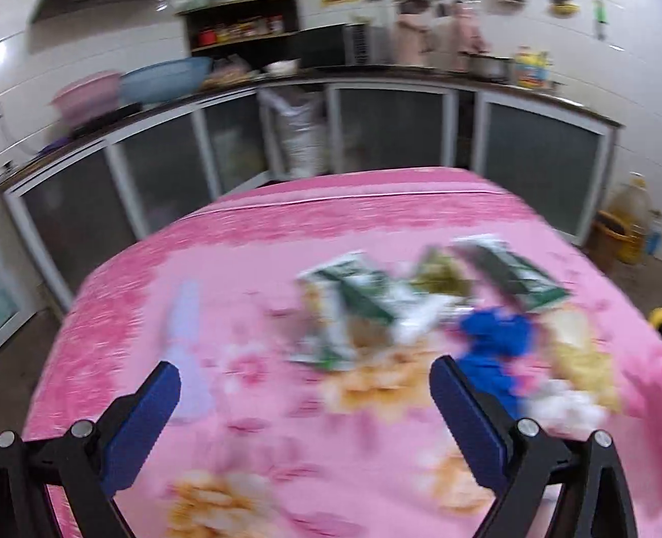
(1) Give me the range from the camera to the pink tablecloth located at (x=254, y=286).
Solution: 38.2 centimeters.
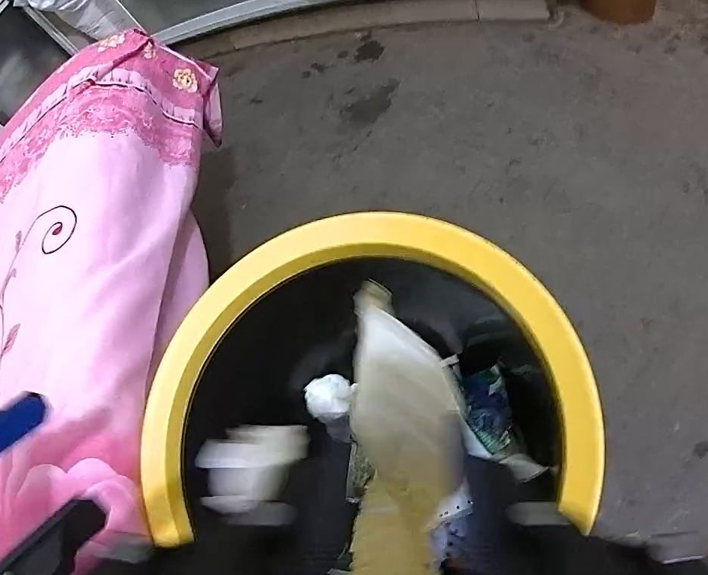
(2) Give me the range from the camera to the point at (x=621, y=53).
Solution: 81.8 centimeters.
